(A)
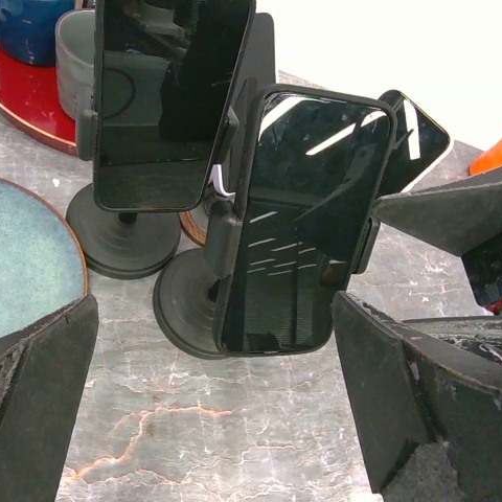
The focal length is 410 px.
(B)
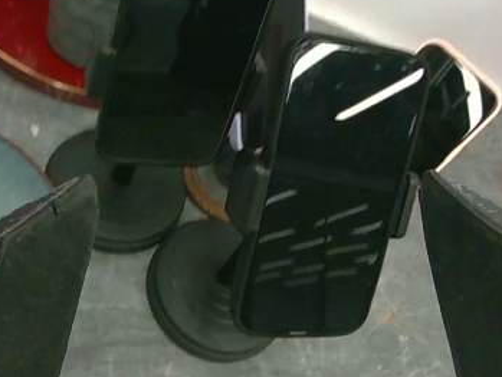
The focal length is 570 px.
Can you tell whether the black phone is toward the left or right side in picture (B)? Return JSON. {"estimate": "right"}
